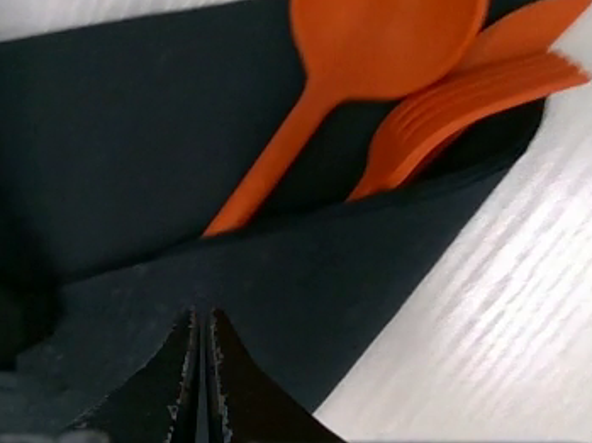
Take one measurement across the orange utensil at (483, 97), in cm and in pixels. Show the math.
True size ≈ 4.7 cm
Edge pixels: (368, 161), (559, 55)
Size in the image = sqrt((559 - 368)^2 + (161 - 55)^2) = 218 px
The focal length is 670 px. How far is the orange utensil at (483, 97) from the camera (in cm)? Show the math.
Depth = focal length * true size / size in the image = 670 * 4.7 / 218 = 14.4 cm
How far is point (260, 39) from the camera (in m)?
0.16
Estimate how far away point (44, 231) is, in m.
0.19
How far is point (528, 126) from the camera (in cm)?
15.2
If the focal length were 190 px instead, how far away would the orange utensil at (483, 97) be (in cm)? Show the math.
Depth = focal length * true size / size in the image = 190 * 4.7 / 218 = 4.1 cm
